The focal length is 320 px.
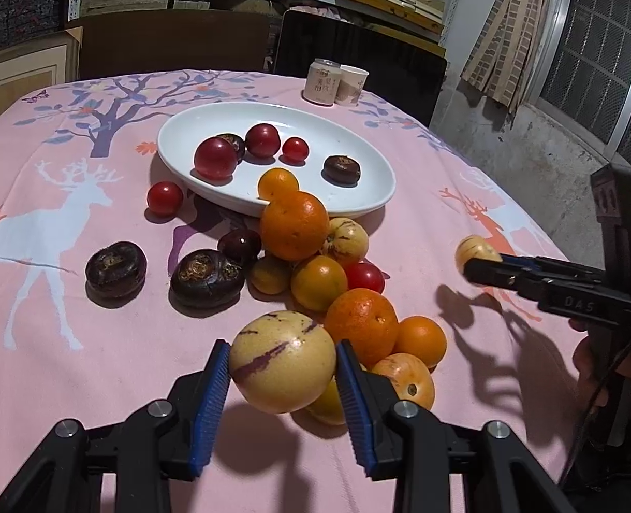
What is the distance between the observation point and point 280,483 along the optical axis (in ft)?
0.424

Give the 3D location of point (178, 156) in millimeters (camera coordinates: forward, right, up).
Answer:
(288, -135, 102)

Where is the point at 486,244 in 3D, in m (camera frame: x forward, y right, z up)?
(0.227, 0.136, 0.010)

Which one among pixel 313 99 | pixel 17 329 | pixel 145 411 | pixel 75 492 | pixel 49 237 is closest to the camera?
pixel 75 492

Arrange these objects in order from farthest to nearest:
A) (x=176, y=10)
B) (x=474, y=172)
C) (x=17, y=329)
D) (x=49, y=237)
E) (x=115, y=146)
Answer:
1. (x=176, y=10)
2. (x=474, y=172)
3. (x=115, y=146)
4. (x=49, y=237)
5. (x=17, y=329)

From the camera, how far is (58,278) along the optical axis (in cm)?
16.8

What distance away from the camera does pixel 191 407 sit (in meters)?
0.075

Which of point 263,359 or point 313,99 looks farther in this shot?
point 313,99

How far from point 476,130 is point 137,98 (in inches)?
66.83

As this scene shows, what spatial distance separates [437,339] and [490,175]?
1.682 meters

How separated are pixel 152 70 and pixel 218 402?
4.684 ft

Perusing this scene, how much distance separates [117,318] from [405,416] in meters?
0.174

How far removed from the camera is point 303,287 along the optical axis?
200 millimetres

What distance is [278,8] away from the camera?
46.50 inches

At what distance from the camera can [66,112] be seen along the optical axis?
354mm

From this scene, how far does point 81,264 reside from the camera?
0.184 meters

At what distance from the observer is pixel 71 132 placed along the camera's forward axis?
12.30 inches

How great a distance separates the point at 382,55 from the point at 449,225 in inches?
55.42

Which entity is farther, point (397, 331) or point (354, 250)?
point (354, 250)

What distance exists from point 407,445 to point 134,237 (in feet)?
0.764

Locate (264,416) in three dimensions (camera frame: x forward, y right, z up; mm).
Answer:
(155, -26, -86)

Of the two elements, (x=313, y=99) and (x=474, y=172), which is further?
(x=313, y=99)

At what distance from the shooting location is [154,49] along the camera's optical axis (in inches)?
39.29
